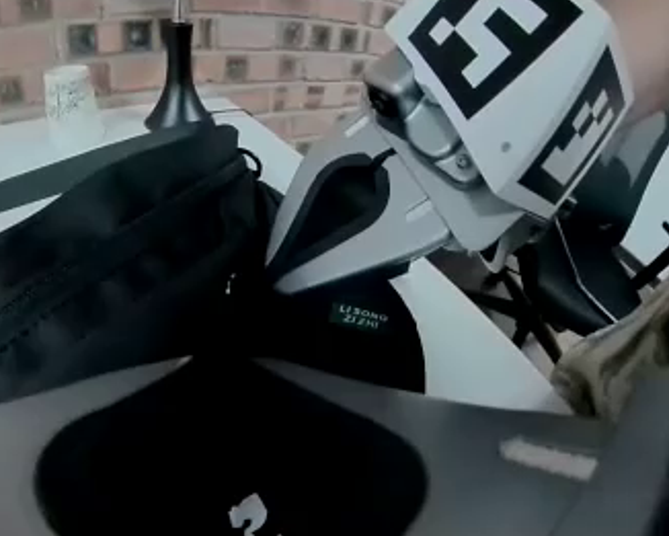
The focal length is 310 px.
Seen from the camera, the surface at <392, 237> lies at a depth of 15.0 cm.
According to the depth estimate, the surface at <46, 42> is 21.7 cm from the camera.
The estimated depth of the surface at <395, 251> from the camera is 14.8 cm.
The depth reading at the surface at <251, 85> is 48.4 cm.
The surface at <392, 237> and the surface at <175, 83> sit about 34.0 cm from each other.
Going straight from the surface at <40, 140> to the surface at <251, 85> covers 37.4 cm.
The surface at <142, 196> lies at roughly 12.6 cm from the camera.
